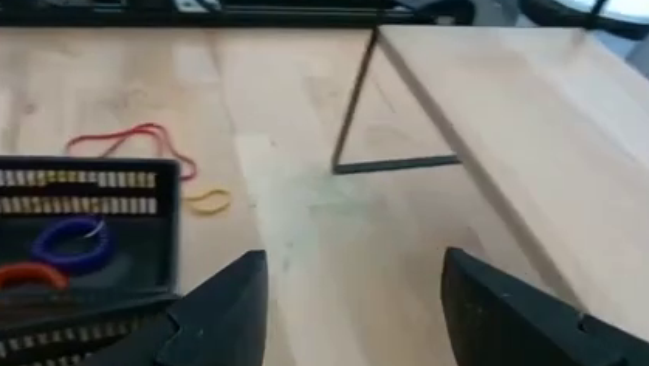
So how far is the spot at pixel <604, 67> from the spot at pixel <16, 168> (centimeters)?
approx 44.0cm

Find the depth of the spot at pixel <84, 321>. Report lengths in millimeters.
Roughly 272mm.

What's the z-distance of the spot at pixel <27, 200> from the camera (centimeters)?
35.7cm from the camera.

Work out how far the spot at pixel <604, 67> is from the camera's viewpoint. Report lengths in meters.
It's about 0.390m away.

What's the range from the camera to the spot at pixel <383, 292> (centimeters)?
Its depth is about 38.3cm.

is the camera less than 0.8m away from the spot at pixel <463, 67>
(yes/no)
Yes

